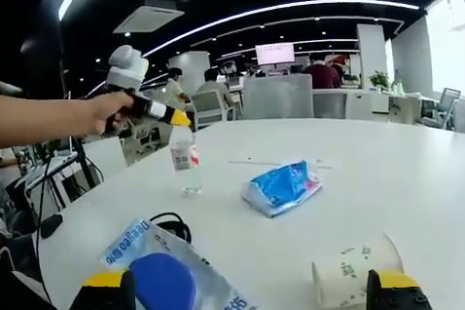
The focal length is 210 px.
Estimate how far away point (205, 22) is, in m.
3.413
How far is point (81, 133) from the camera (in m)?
0.241
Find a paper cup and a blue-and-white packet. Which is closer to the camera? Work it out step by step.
Paper cup: at (339, 275), depth ≈ 16.3 cm
Blue-and-white packet: at (277, 191), depth ≈ 38.4 cm
Comparison: 16.3 < 38.4
Closer: paper cup
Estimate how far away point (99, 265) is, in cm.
27.9
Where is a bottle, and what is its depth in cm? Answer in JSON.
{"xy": [186, 162], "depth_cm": 41.8}
